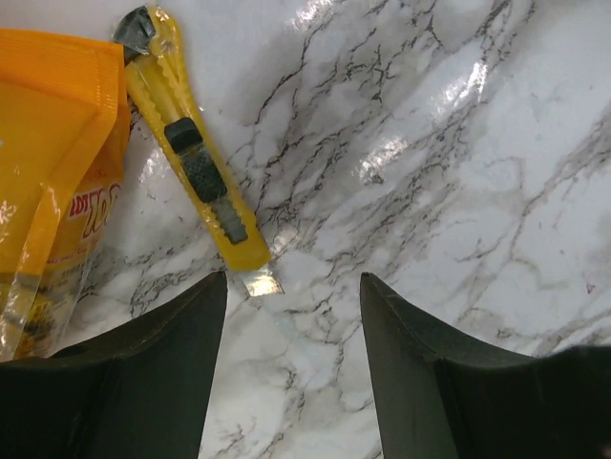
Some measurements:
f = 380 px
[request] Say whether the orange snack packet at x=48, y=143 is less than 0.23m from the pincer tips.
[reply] yep
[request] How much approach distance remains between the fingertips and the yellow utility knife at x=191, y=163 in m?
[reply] 0.056m
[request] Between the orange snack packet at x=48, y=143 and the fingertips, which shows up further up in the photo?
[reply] the orange snack packet at x=48, y=143
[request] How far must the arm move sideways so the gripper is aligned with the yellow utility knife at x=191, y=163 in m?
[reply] left: 0.048m
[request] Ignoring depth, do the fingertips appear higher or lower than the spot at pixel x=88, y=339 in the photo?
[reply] higher
